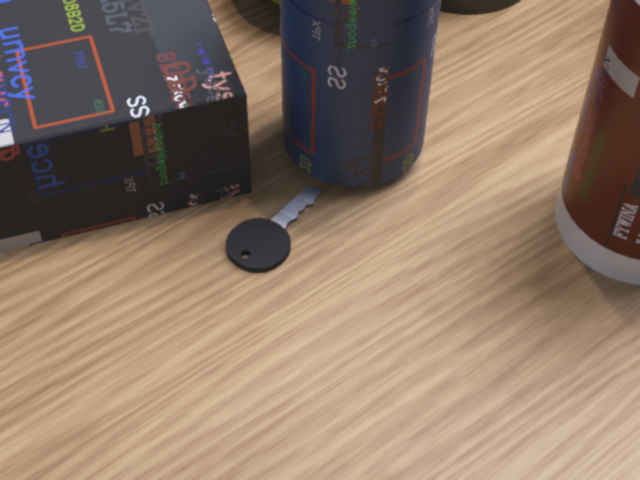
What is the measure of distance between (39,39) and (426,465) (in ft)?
0.73

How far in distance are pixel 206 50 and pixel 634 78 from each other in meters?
0.16

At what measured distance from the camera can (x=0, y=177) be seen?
410mm

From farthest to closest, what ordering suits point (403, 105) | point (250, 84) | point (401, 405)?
point (250, 84)
point (403, 105)
point (401, 405)

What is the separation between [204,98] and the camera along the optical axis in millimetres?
416

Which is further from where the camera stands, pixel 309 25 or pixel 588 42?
pixel 588 42

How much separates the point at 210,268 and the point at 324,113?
0.248 ft

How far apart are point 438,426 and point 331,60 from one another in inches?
5.44

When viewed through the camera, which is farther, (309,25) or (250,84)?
(250,84)

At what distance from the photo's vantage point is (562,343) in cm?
41.7

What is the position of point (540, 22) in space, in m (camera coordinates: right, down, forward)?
(0.107, -0.105, 0.535)

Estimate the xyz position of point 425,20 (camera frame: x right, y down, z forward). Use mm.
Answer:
(38, -80, 403)

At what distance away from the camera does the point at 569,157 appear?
1.422ft

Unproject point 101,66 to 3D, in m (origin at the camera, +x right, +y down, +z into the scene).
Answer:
(-0.084, -0.067, 0.426)

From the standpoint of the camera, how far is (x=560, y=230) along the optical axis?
45.0 cm

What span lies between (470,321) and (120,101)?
0.16m

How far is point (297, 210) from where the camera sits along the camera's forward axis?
45.3 cm

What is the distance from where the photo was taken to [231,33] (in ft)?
1.73

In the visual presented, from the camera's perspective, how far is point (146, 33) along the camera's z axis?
0.44 m

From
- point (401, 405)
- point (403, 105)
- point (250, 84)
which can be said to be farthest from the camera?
point (250, 84)

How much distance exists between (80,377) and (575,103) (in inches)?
9.85

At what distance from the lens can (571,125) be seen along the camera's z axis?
49.0cm
